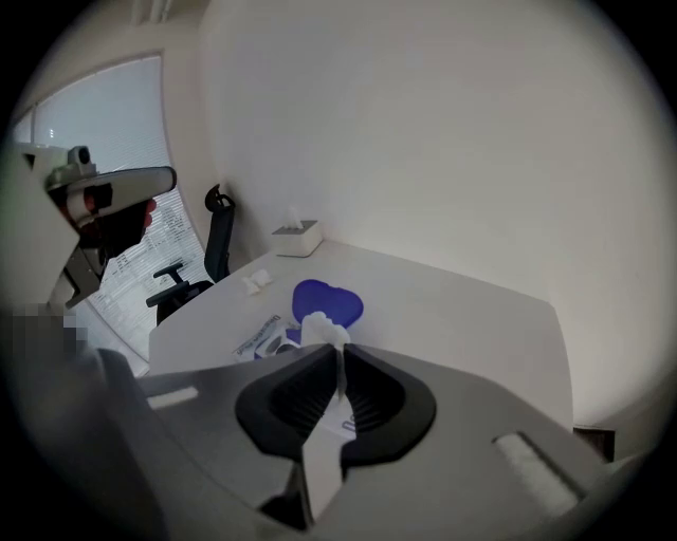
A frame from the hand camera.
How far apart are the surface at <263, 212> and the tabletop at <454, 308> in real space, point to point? About 757 millimetres
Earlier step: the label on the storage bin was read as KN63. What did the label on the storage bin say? KN63
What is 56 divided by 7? 8
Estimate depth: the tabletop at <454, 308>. About 236 millimetres
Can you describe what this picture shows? A gripper is held over a white table with a blue heart-shaped object, a tissue box and some crumpled white tissue on it, with a black office chair and a window with blinds behind.
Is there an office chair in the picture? Yes, there is.
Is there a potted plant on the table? No, there is no potted plant on the table.
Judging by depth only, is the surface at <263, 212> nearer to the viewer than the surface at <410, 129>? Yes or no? No
